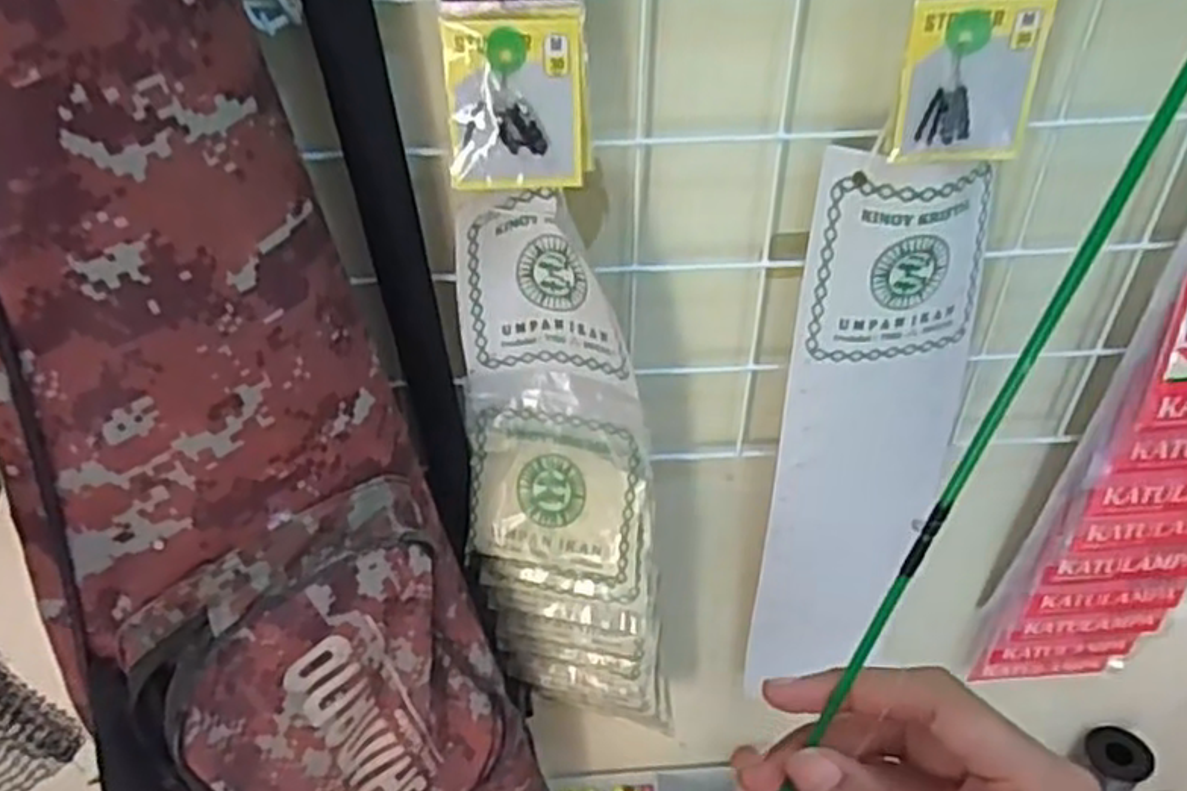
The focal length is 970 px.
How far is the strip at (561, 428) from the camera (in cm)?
51.8
